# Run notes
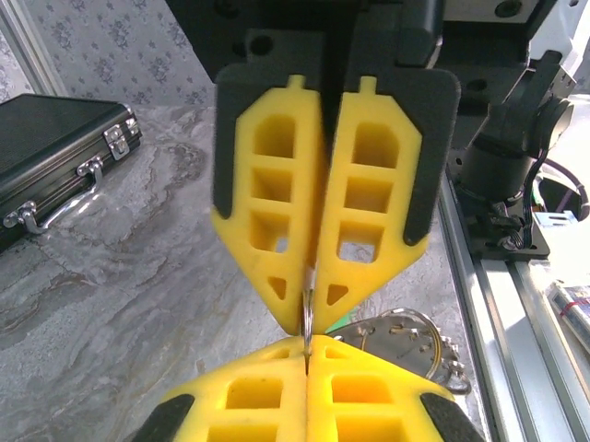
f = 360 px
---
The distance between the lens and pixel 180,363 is 0.271 m.
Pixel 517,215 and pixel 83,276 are 0.429 m apart.
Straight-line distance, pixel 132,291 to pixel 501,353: 0.307 m.
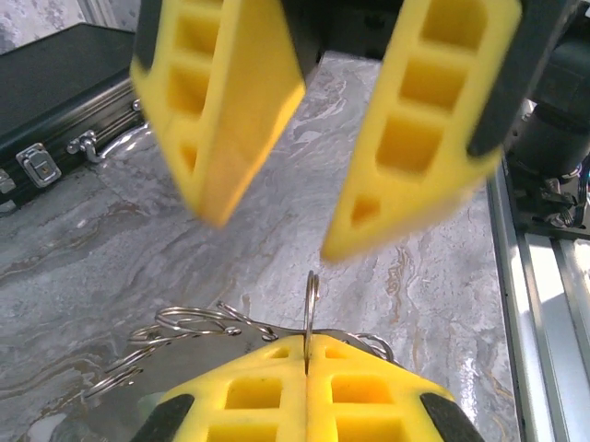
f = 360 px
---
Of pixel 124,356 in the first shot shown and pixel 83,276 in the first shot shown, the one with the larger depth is pixel 83,276 in the first shot shown.
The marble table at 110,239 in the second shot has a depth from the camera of 0.333 m.
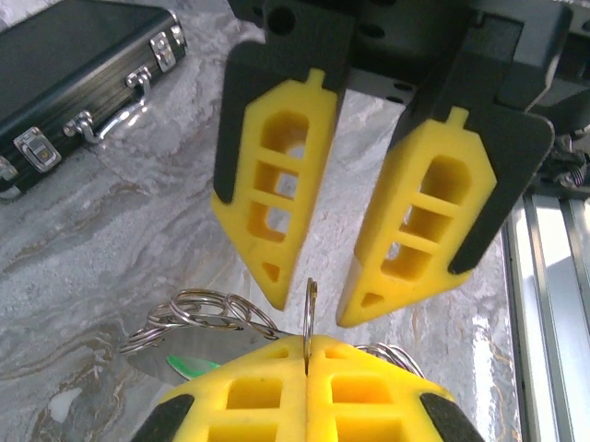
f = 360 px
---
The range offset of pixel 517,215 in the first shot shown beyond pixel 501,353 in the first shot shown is 0.096 m.
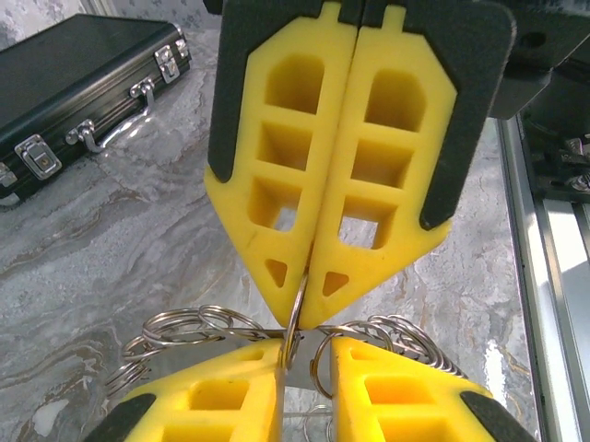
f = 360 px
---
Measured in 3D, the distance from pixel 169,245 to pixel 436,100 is 0.284 m.
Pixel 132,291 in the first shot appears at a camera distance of 0.324 m.
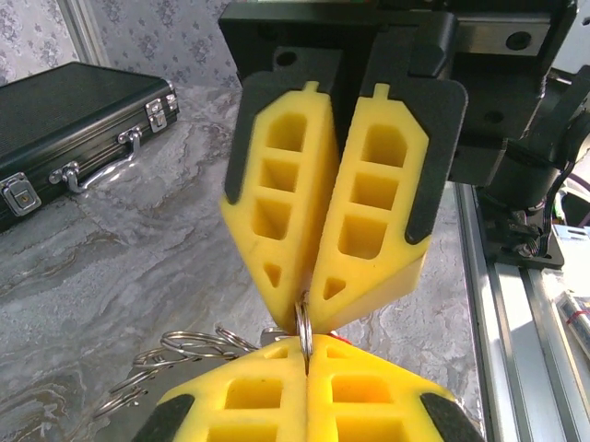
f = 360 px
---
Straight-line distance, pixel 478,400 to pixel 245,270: 0.210 m.
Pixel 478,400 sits 0.248 m from the camera.
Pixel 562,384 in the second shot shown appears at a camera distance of 0.243 m.
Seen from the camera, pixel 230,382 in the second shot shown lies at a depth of 0.070 m.
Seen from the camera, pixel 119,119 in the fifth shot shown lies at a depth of 0.439 m.
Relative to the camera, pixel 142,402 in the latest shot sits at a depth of 0.243 m.
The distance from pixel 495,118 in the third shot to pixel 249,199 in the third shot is 0.059 m.
